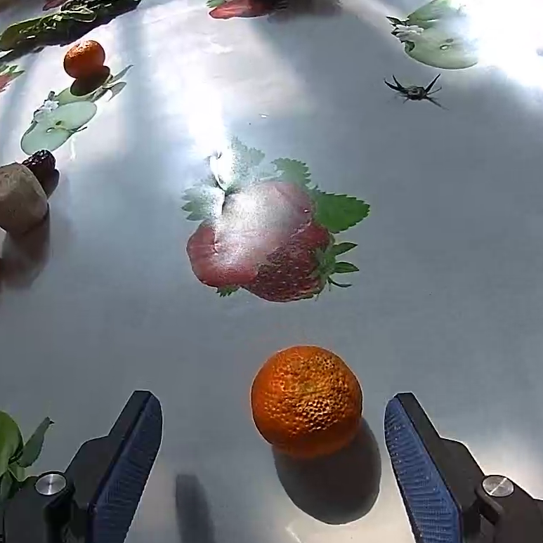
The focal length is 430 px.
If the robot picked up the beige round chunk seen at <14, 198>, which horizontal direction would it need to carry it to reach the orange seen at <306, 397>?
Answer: right
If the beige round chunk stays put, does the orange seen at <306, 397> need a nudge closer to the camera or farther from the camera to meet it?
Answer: farther
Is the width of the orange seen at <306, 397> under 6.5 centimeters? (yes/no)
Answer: yes
